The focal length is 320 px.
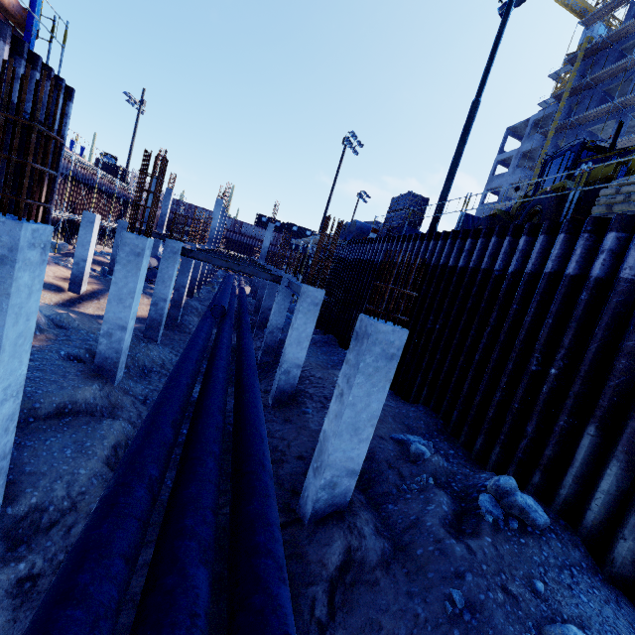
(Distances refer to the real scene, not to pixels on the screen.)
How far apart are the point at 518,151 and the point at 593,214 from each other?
43.3 m

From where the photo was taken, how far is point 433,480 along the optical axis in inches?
246

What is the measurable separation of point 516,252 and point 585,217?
3.48 m

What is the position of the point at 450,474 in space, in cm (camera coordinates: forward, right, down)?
(677, 284, 335)

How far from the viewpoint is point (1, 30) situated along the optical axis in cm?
602

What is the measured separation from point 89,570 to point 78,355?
27.4 feet

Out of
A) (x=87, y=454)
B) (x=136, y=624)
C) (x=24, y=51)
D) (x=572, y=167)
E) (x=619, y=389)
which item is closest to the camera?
(x=136, y=624)

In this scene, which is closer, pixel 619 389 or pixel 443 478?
pixel 619 389

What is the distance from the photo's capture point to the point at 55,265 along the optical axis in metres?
18.3

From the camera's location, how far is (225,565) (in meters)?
4.82

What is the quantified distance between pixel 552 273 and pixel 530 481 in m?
4.46

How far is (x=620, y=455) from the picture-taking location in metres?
5.15

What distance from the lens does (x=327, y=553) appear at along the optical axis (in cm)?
463

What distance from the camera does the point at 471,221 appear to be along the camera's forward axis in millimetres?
17250

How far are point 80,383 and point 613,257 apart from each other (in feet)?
39.4

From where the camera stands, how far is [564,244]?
7.01 meters

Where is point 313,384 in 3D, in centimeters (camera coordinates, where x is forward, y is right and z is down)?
(1145, -16, 242)

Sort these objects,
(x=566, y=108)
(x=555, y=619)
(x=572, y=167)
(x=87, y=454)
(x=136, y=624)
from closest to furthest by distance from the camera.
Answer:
(x=136, y=624), (x=555, y=619), (x=87, y=454), (x=572, y=167), (x=566, y=108)

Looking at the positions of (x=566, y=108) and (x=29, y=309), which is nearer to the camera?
(x=29, y=309)

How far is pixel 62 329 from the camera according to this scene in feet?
34.7

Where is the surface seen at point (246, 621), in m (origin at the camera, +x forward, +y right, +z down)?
(2.99, -0.67, 2.87)

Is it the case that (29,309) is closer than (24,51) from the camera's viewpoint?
Yes

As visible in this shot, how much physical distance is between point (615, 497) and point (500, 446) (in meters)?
2.14
